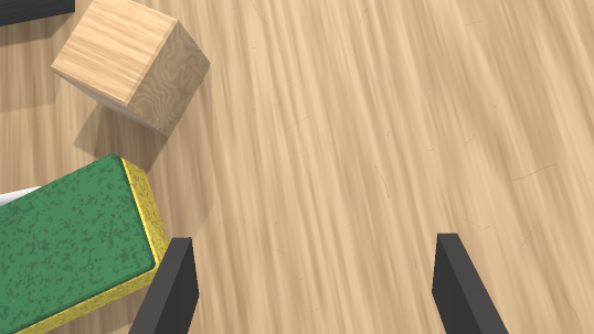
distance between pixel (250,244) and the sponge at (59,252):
8.3 cm
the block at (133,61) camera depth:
22.0 cm
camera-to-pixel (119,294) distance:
23.2 cm
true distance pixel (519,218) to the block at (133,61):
18.1 cm
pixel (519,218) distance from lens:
21.8 cm
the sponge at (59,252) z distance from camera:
21.9 cm
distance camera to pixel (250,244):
23.6 cm
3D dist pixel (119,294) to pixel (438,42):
19.3 cm
